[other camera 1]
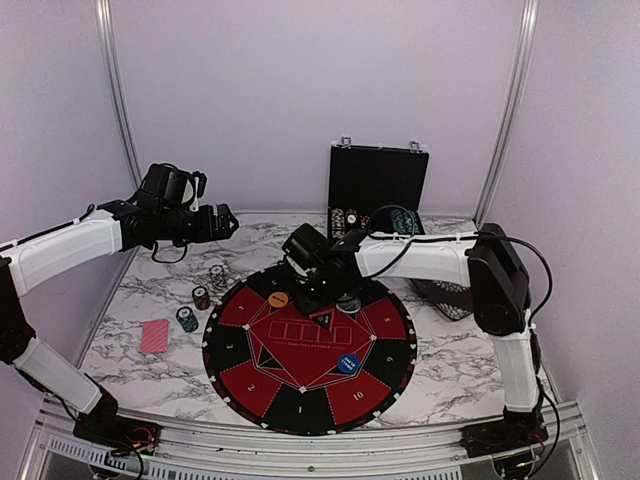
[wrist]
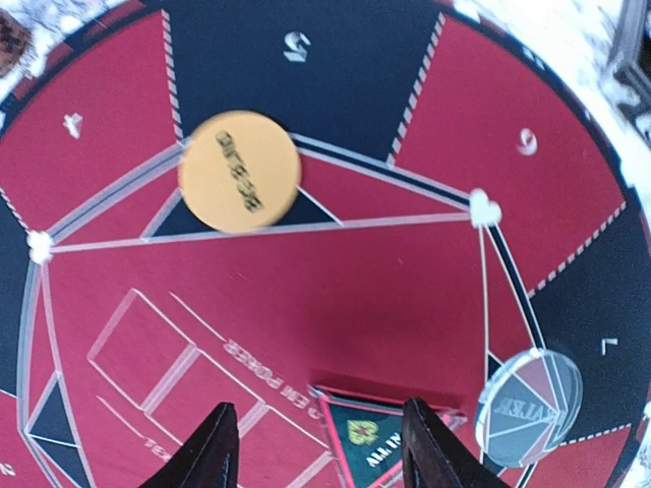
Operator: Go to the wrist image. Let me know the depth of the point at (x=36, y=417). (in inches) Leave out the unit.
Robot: 5.2
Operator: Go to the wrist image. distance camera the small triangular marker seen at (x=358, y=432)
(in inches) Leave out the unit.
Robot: 5.2
